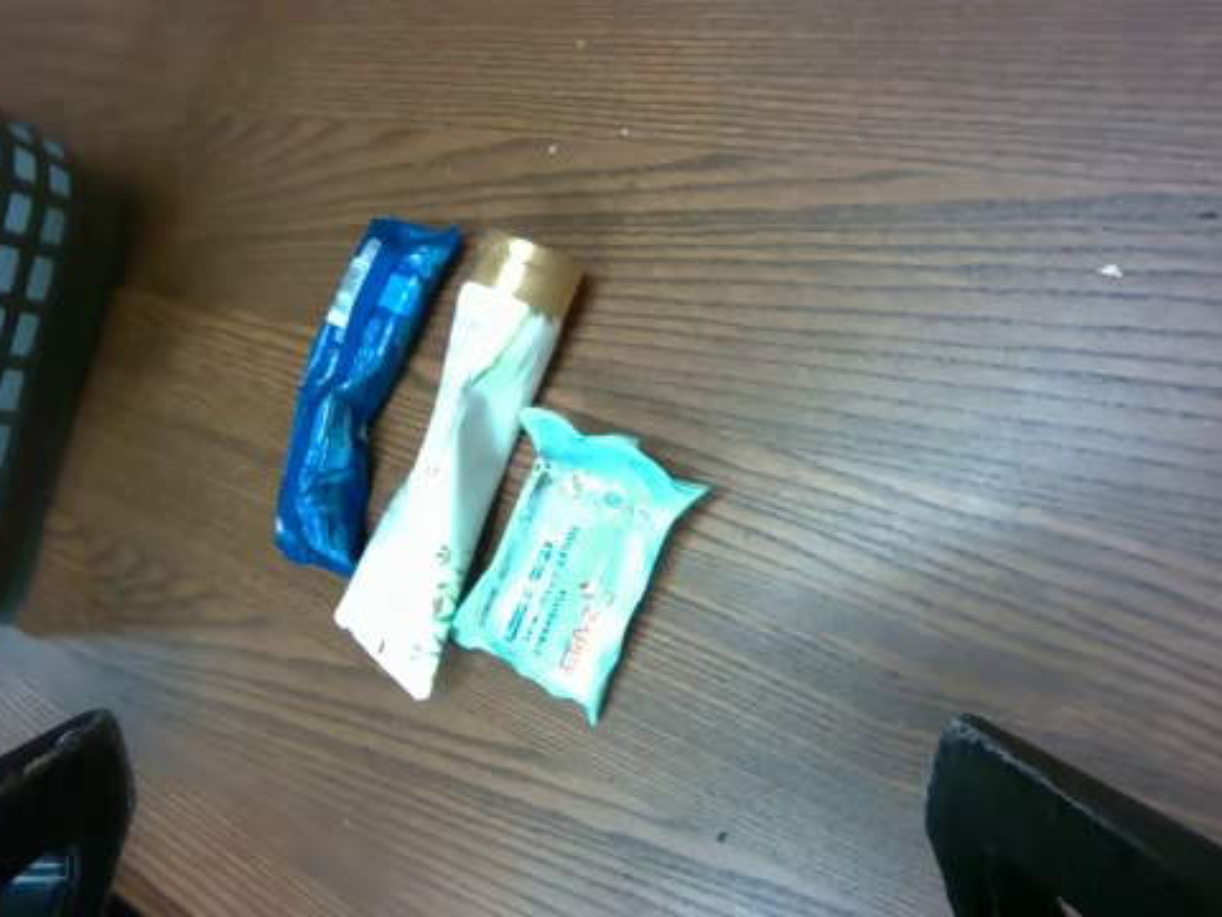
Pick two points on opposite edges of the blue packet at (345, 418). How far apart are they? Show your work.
Actual size ≈ 18.2 cm
Edge pixels: (300, 561), (408, 226)
Apparent size = sqrt((408 - 300)^2 + (561 - 226)^2) = 352 px
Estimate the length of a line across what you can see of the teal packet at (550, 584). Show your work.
Actual size ≈ 11.2 cm
Edge pixels: (512, 665), (620, 437)
Apparent size = sqrt((620 - 512)^2 + (665 - 437)^2) = 252 px
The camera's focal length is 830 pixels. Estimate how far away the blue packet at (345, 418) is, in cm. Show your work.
Distance from the camera = focal length * actual size / apparent size = 830 * 18.2 / 352 = 42.9 cm
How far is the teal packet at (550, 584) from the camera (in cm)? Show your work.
Distance from the camera = focal length * actual size / apparent size = 830 * 11.2 / 252 = 36.9 cm
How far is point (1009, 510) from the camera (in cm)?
30.3
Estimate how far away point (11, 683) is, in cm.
58.0
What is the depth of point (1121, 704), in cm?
28.2
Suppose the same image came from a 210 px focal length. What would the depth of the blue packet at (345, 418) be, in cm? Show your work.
Distance from the camera = focal length * actual size / apparent size = 210 * 18.2 / 352 = 10.9 cm
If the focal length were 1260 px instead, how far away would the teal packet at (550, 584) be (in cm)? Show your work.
Distance from the camera = focal length * actual size / apparent size = 1260 * 11.2 / 252 = 56.0 cm
